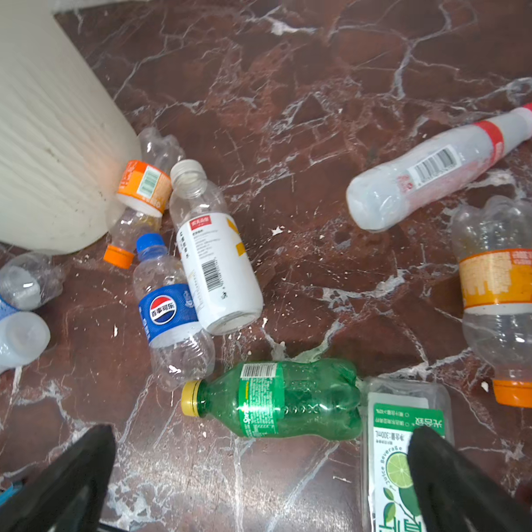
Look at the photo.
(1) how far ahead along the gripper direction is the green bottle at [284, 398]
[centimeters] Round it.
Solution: ~11 cm
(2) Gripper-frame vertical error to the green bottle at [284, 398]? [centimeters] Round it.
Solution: 11 cm down
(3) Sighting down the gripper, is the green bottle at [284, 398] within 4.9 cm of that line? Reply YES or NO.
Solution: NO
